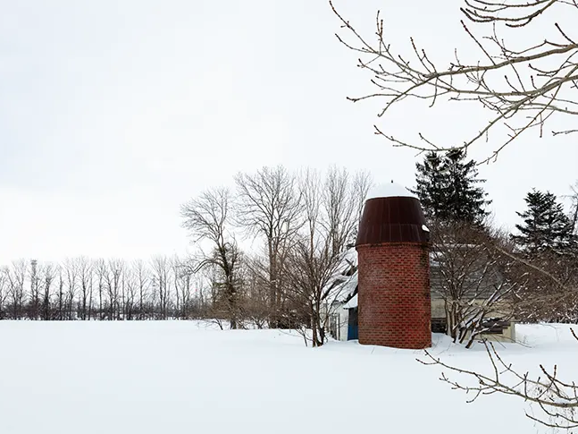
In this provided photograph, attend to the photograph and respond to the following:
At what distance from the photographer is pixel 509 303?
3140 mm

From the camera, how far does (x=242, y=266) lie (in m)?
36.9

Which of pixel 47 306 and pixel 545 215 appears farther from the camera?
pixel 47 306

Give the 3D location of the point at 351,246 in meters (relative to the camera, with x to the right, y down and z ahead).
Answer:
(2.93, 1.38, 25.13)

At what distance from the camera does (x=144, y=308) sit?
2851 inches

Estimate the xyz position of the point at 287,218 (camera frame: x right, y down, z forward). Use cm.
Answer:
(-12, 13, 3935)

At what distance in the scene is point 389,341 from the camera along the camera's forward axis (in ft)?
51.8

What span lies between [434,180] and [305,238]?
18.7 m

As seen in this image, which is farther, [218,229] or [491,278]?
[218,229]

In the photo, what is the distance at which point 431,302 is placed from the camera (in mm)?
18075

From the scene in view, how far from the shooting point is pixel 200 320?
4106 centimetres

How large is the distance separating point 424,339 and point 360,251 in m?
3.30

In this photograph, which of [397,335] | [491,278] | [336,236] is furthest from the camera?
[336,236]

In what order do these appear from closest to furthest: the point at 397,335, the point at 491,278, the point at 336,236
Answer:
the point at 397,335, the point at 491,278, the point at 336,236

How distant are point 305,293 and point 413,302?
347cm

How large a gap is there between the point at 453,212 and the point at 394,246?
71.5 ft

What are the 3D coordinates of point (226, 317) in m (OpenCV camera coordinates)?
(-3.80, 6.09, 32.84)

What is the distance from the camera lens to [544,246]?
1462 inches

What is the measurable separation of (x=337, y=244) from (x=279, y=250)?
13.2ft

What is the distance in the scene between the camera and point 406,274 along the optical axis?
52.6 feet

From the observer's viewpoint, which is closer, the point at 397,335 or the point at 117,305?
the point at 397,335

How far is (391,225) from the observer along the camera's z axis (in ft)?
54.0

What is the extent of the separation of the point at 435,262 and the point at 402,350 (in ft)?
15.8
